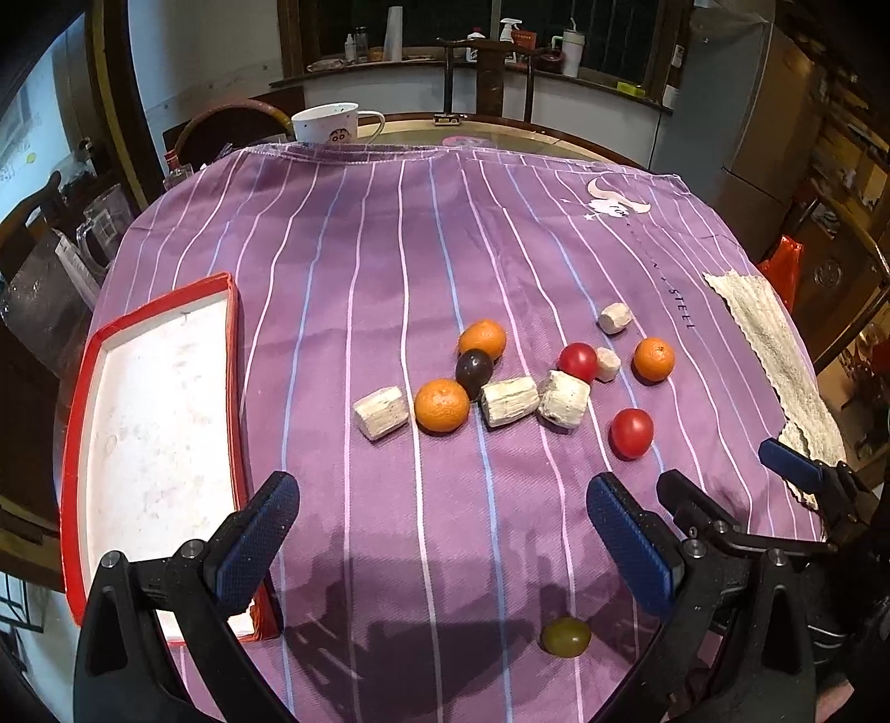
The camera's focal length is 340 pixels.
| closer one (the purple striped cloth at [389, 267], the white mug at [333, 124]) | The purple striped cloth. |
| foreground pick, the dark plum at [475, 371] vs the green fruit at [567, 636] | The green fruit. |
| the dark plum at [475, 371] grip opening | 2.4 centimeters. |
